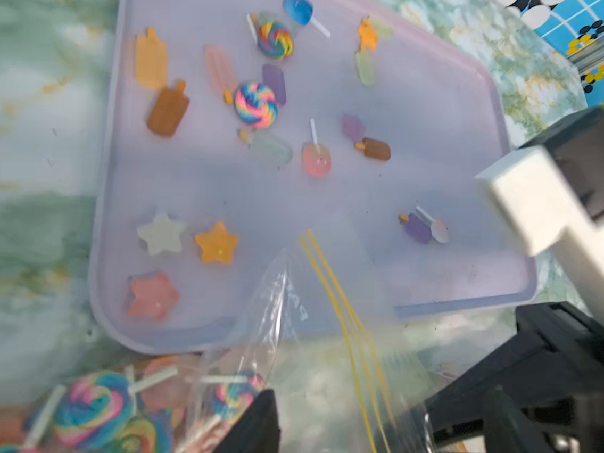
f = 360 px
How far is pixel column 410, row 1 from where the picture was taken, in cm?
Around 38.0 cm.
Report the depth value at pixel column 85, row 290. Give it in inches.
Around 7.6 in.
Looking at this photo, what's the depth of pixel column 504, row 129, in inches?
Around 15.6 in.
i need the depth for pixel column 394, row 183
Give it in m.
Around 0.297 m.
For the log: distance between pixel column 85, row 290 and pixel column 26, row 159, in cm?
Around 6.4 cm.
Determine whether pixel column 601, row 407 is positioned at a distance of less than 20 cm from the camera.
Yes.
